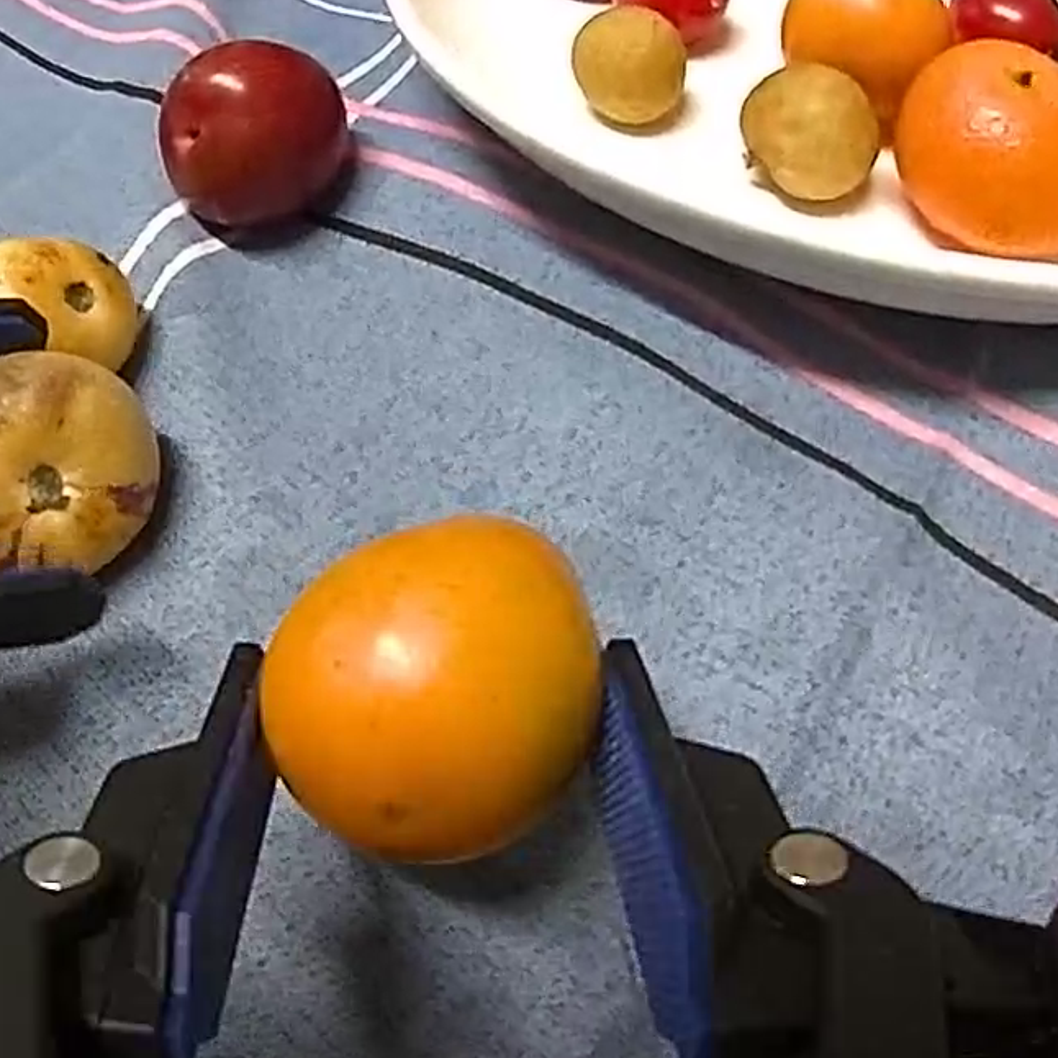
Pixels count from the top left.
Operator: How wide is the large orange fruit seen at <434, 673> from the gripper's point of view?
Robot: roughly 0.037 m
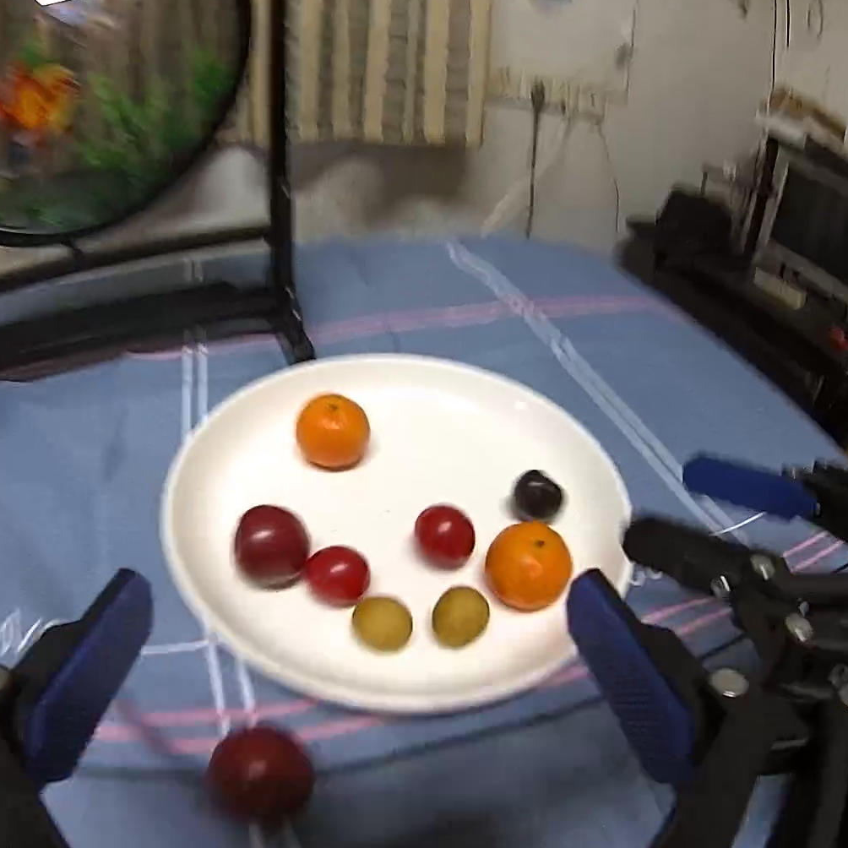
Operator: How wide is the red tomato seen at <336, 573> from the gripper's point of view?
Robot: roughly 0.030 m
